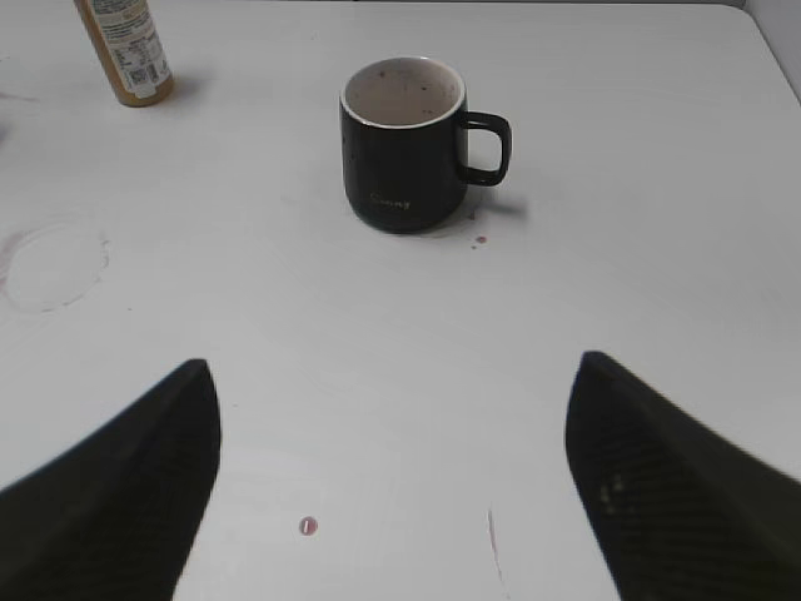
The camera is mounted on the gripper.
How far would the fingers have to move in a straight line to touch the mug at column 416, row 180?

approx. 28.7 centimetres

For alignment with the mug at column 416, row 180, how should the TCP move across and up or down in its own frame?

right 1.7 centimetres and down 3.3 centimetres

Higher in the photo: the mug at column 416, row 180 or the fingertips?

the mug at column 416, row 180

